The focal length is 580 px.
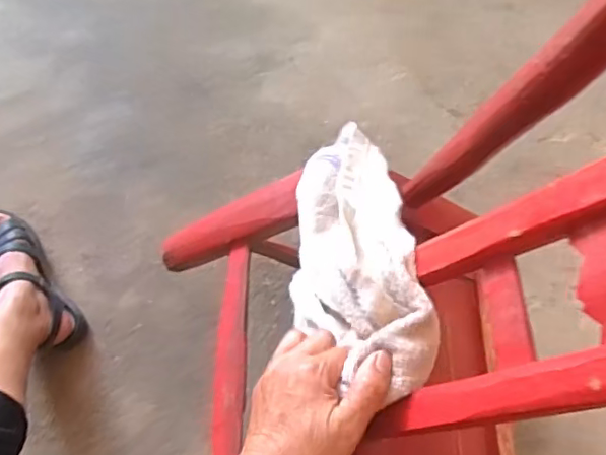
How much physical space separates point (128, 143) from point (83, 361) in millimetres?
351

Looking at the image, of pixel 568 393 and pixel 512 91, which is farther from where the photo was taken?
pixel 512 91

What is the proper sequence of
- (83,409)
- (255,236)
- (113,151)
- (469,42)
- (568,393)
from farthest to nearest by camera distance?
(469,42) → (113,151) → (83,409) → (255,236) → (568,393)

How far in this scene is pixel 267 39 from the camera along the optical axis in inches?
40.89

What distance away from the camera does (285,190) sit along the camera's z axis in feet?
1.903

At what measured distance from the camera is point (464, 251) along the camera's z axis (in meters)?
0.371

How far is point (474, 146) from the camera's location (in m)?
0.453

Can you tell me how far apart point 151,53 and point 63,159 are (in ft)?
0.788

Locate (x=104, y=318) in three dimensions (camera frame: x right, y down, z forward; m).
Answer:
(-0.286, 0.131, 0.832)

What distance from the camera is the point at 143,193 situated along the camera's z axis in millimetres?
913

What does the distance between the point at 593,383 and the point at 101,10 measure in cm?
100.1

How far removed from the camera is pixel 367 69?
1027 millimetres

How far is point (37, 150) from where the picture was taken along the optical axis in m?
0.926

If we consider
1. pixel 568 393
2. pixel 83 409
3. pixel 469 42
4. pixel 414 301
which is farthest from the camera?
pixel 469 42

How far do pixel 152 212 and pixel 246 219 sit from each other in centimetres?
34.5

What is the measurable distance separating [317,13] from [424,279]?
0.798 metres

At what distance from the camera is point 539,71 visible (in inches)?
14.73

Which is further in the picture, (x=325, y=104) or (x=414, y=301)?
(x=325, y=104)

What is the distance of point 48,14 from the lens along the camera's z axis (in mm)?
1007

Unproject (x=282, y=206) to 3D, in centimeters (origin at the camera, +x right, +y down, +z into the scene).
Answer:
(-2.0, -2.0, 56.9)

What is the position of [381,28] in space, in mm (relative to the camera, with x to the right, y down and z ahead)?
(145, -367, 1070)

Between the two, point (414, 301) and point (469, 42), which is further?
point (469, 42)

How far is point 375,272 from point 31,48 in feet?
2.744
